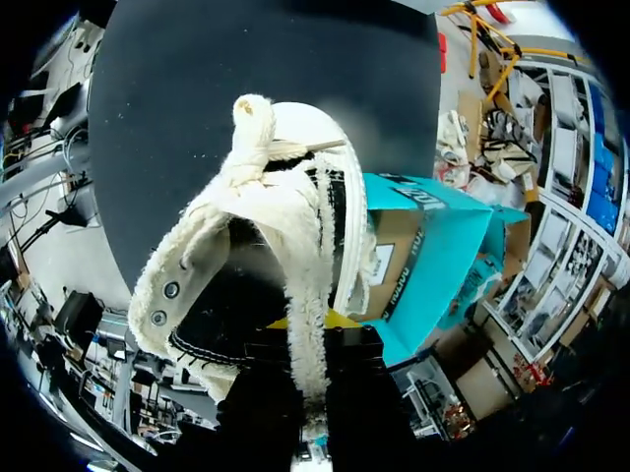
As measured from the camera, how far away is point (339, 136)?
4.94 inches

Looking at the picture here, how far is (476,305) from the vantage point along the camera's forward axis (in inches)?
65.10

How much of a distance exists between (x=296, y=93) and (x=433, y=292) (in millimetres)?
441

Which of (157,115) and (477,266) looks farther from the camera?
(477,266)

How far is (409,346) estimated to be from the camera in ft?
1.397

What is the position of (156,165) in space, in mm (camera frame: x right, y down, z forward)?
(-255, -108, 250)

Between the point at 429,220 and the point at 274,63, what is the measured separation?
0.399 m

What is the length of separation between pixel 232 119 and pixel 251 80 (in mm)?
66

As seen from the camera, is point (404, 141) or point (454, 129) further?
point (454, 129)

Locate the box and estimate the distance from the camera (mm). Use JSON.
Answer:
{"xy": [434, 246], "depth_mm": 368}

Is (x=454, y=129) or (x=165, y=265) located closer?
(x=165, y=265)

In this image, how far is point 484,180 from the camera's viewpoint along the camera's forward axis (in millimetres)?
1076

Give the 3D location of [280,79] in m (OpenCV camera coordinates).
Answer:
(-0.050, -0.224, 0.240)

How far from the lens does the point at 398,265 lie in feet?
1.475

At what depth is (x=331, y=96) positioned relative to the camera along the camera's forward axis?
268 millimetres

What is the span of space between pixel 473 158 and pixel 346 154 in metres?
1.614

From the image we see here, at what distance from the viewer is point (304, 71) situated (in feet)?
0.788

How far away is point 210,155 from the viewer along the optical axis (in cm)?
27.0

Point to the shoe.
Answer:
(266,225)
